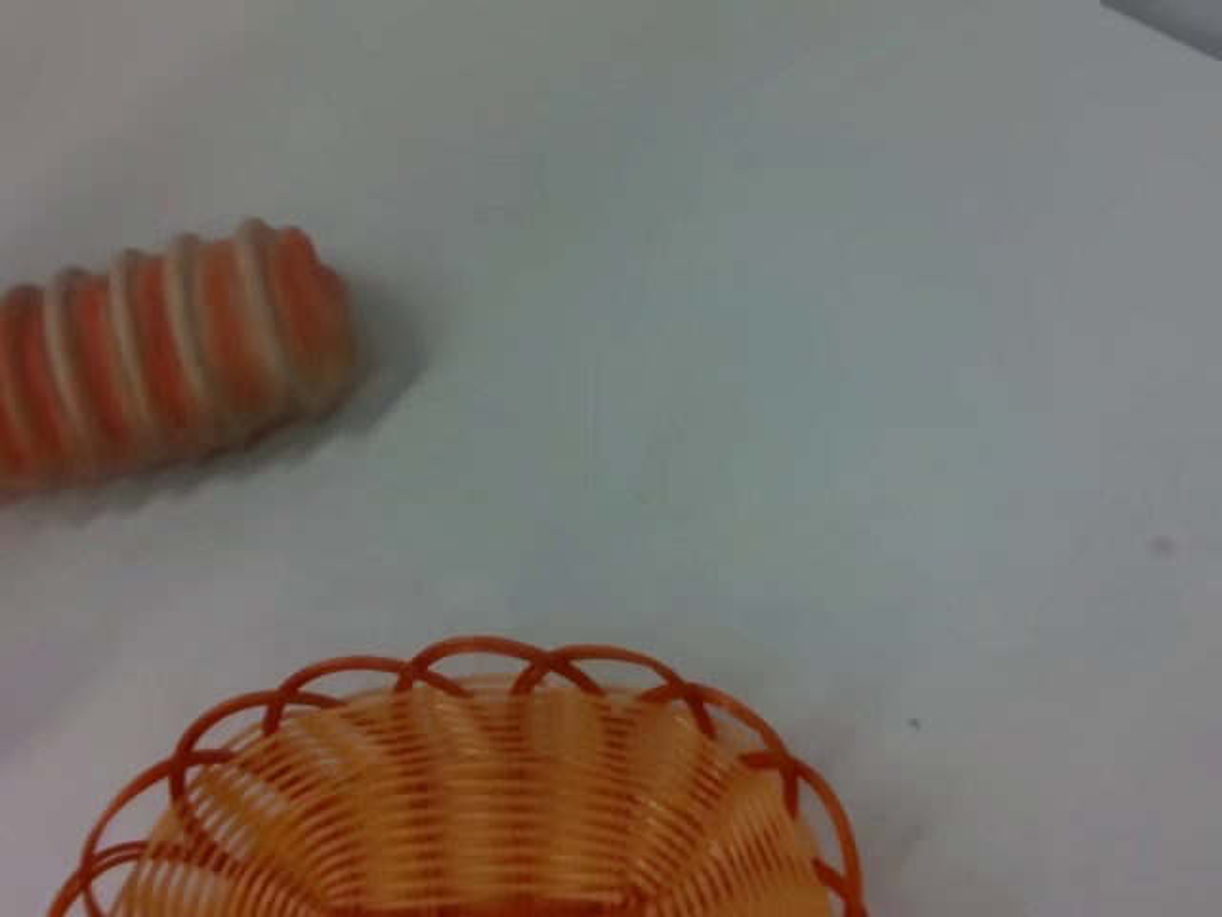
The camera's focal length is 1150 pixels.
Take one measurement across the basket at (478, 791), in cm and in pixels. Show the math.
Actual span: about 17.2 cm
Edge pixels: (138, 776), (821, 776)
Span in the image = 821 - 138 = 683 px
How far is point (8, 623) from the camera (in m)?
0.33
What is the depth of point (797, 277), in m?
0.34
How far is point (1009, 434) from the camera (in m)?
0.32
